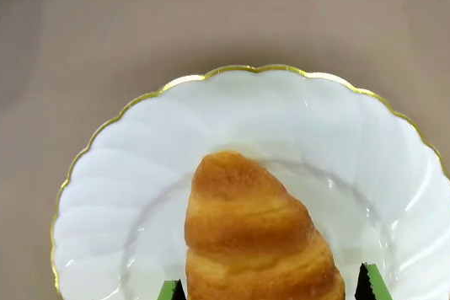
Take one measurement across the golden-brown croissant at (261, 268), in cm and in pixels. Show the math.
Actual size ≈ 6.0 cm
Endpoints: (185, 273), (334, 264)
Apparent size = √((334 − 185)² + (273 − 264)²) = 149 px
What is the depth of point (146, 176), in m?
0.125
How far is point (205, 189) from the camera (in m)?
0.109
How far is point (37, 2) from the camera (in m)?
0.105
